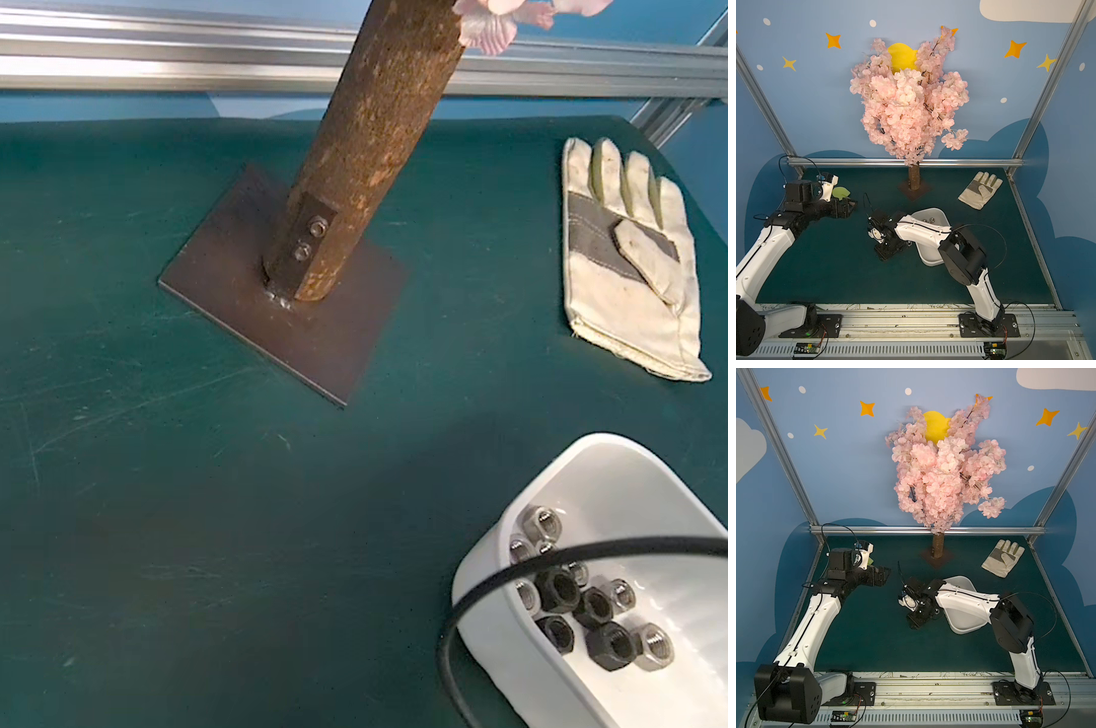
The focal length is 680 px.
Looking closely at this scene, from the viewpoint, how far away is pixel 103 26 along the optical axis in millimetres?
387

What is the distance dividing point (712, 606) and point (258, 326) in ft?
1.060

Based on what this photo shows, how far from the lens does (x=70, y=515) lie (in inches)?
12.26

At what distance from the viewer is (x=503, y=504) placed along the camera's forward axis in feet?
1.479

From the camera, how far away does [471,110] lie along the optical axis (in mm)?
661

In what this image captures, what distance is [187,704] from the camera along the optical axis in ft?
0.965

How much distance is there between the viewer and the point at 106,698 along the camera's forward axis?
0.278 metres

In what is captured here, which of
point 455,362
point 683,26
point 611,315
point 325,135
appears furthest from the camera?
point 683,26

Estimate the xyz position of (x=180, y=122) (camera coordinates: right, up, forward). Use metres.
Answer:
(-0.137, 0.162, 0.495)

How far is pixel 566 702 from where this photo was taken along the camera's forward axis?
1.101ft

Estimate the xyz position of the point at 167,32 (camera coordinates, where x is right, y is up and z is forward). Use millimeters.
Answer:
(-121, 183, 411)

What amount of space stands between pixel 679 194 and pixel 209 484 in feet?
1.902

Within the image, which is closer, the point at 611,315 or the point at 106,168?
the point at 106,168

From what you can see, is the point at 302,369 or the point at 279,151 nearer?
the point at 302,369

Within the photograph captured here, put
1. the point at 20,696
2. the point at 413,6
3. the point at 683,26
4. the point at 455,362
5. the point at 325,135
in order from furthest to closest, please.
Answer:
1. the point at 683,26
2. the point at 455,362
3. the point at 325,135
4. the point at 413,6
5. the point at 20,696

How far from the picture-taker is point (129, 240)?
0.419 meters

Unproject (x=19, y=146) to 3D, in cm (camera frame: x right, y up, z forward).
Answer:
(-22.2, 13.0, 41.6)

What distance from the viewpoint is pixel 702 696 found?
445 millimetres

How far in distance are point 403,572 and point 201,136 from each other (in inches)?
12.57

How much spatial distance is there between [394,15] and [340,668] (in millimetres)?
290

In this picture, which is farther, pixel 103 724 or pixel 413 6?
pixel 413 6

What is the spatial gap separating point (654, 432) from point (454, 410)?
17.7 cm

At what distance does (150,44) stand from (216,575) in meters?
0.290
